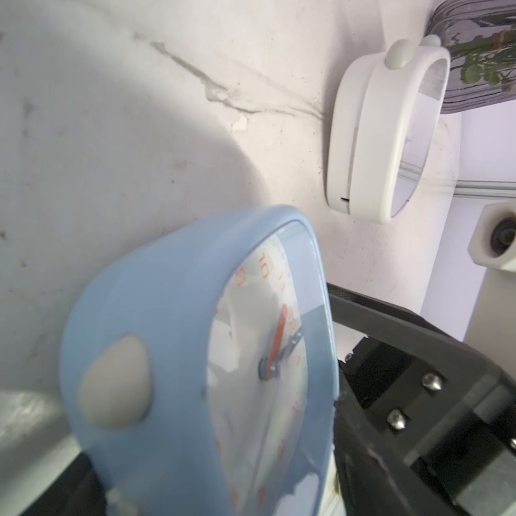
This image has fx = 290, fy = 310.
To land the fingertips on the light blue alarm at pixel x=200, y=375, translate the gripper one centimetre left, five centimetres up and two centimetres back.
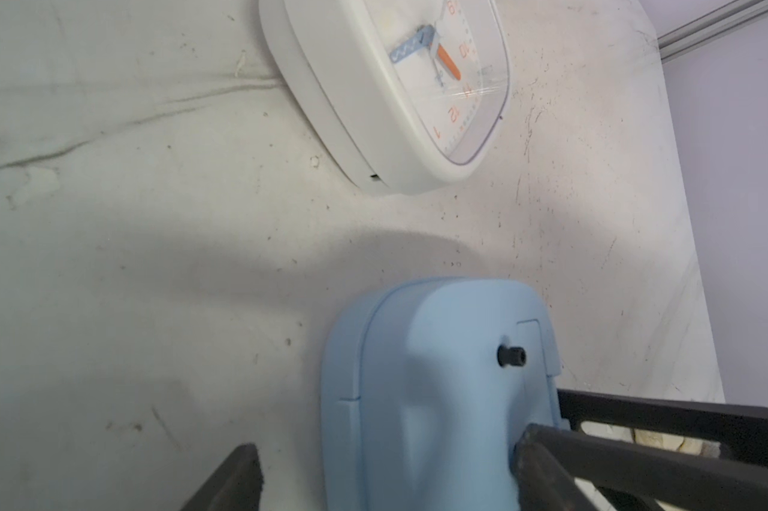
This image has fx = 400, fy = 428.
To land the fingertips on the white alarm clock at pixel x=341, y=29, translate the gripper one centimetre left, nine centimetres up and six centimetres forward.
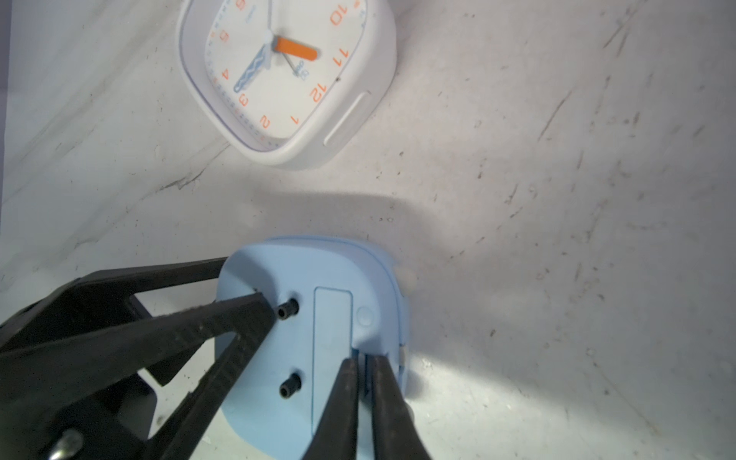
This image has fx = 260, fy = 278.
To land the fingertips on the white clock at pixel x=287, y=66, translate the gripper four centimetres left, ten centimetres up and seven centimetres forward.
